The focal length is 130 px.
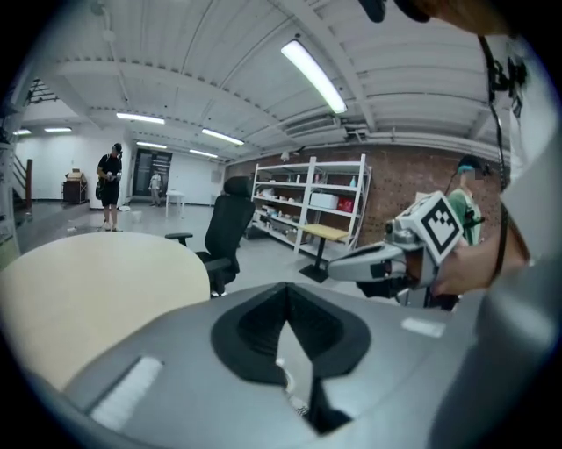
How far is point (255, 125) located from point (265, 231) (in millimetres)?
2705

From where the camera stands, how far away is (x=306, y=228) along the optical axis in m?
1.765

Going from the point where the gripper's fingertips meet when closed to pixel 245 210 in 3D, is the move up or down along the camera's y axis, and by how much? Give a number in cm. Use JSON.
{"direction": "up", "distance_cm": 12.7}

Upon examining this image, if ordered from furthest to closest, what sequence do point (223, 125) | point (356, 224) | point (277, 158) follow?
point (277, 158) → point (223, 125) → point (356, 224)

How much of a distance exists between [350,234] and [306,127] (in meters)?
2.251

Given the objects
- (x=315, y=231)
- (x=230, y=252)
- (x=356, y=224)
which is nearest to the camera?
(x=230, y=252)

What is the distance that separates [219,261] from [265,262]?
4.451 feet

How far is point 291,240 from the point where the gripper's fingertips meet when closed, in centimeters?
267.7

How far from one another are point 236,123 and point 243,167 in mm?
2429

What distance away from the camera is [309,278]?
173.4 centimetres

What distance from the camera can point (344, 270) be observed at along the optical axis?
6.40 inches

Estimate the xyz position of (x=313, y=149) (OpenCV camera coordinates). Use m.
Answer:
(0.799, -1.739, 2.969)

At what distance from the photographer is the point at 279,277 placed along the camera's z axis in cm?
166.8

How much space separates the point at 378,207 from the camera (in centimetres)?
207.5

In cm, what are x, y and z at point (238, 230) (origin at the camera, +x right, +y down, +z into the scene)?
(-30.6, 7.2, 91.5)

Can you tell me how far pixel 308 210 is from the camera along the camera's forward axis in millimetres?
3054

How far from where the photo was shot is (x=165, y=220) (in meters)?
2.990

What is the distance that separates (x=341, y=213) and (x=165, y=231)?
11.379 feet

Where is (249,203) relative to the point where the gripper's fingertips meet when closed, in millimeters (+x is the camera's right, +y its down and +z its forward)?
(-237, -172, 831)

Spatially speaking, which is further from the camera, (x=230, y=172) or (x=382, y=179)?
(x=230, y=172)

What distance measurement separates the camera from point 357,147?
2260 millimetres

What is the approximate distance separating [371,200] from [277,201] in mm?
1921

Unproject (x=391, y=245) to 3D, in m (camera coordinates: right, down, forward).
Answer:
(0.167, 0.038, 0.166)

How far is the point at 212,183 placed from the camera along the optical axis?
5852 mm

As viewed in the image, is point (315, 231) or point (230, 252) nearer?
point (230, 252)

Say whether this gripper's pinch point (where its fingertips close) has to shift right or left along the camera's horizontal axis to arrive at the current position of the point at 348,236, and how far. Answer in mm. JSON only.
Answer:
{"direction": "right", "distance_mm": 1000}

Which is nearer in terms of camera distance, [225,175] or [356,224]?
[356,224]
